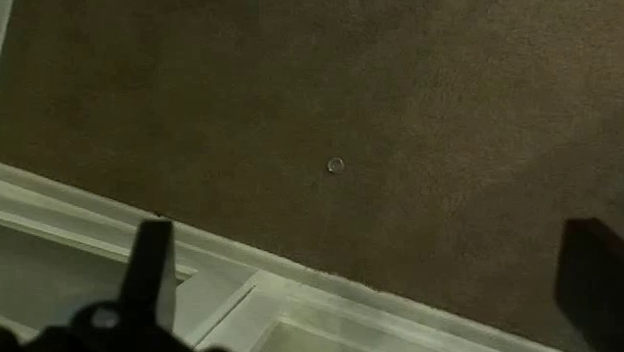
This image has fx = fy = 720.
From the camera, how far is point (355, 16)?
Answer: About 1001 millimetres from the camera.
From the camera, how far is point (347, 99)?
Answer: About 1016 millimetres from the camera.
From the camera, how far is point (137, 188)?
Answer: About 1094 millimetres from the camera.
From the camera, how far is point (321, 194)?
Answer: About 1039 millimetres from the camera.
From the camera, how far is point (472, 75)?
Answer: About 979 millimetres from the camera.
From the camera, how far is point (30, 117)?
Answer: About 1112 millimetres from the camera.
